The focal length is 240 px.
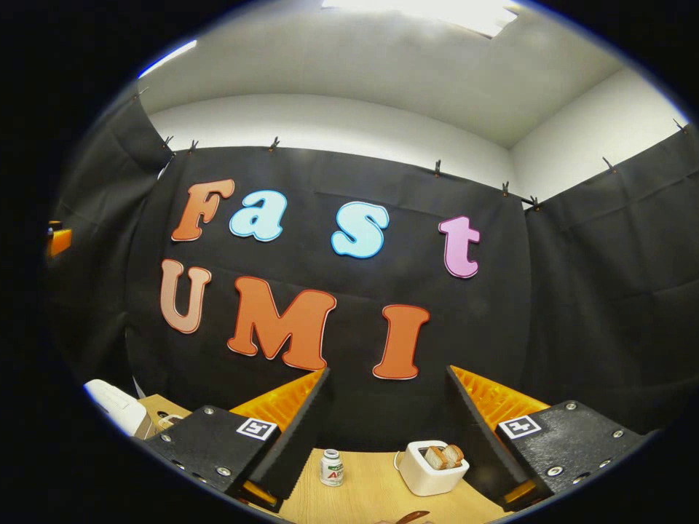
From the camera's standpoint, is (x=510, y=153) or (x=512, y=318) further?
(x=510, y=153)

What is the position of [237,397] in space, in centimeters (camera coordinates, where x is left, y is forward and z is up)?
(45.8, 67.6, -57.2)

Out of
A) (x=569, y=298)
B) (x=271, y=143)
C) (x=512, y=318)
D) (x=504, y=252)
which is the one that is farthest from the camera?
(x=271, y=143)

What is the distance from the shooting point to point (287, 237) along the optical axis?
83.7 cm

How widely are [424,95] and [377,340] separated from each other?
2.228 metres

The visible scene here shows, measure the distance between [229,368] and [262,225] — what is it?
2.034 ft

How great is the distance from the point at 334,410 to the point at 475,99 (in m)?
2.598

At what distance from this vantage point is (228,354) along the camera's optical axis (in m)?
0.715

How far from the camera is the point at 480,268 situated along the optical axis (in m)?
0.858

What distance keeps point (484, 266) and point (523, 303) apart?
0.913 ft

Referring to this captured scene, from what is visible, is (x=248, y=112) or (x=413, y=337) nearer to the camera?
(x=413, y=337)

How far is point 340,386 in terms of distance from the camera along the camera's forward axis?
2.333 feet

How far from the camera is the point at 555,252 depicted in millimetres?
753

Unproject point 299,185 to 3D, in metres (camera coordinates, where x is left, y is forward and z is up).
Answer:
(0.216, 0.913, 0.358)

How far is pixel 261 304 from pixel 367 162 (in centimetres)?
79.8

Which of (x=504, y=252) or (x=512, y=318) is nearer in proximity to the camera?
(x=512, y=318)

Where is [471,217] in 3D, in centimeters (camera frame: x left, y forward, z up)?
(-54.0, 93.3, 23.4)

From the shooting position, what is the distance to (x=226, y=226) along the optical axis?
0.843 meters

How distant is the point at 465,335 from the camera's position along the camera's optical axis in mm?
772

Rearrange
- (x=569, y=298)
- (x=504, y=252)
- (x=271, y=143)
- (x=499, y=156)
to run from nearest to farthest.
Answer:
(x=569, y=298) → (x=504, y=252) → (x=271, y=143) → (x=499, y=156)

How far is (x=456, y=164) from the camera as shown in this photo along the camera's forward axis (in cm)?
161.6

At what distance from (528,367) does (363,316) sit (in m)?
0.734

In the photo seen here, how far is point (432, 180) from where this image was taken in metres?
0.973
